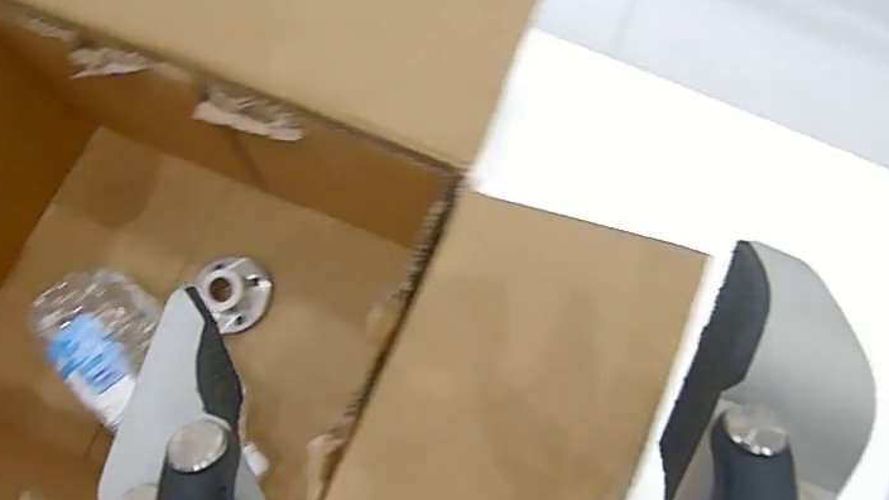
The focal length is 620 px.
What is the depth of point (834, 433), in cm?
8.2
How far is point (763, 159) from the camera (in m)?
0.50
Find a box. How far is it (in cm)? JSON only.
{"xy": [184, 48], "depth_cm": 30.9}
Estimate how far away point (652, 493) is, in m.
0.43
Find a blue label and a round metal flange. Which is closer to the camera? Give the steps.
Blue label: pixel (83, 350), depth ~ 37.2 cm
Round metal flange: pixel (235, 289), depth ~ 42.0 cm
Comparison: 37.2 < 42.0
Answer: blue label
